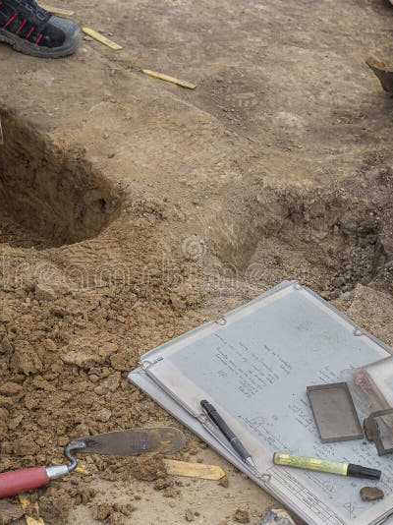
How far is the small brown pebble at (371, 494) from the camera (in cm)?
204.4
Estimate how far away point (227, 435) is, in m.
2.206
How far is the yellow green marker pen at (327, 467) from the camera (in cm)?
210.7
